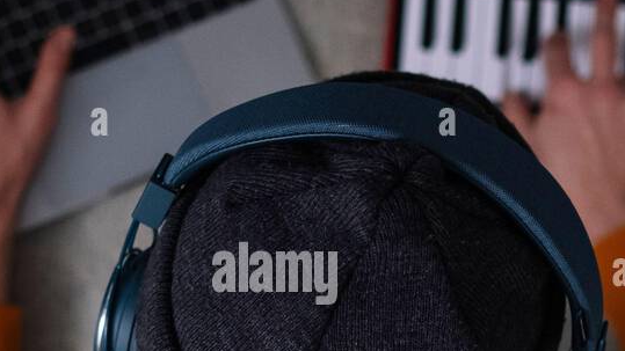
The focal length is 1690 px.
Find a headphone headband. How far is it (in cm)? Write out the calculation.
Position in the image: (451, 150)
Edge pixels: (181, 150), (602, 328)
Apparent size = √((602 − 181)² + (328 − 150)²) = 457 px
Physical size ≈ 18.9 cm
Depth = focal length × physical size ÷ apparent size = 1690 × 18.9 ÷ 457 = 69.9 cm
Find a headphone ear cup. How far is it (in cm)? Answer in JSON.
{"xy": [121, 322], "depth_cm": 80.4}
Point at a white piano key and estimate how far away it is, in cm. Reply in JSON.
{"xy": [484, 45], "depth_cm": 112.7}
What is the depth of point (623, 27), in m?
1.138
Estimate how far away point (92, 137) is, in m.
1.106
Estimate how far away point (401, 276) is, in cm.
65.1
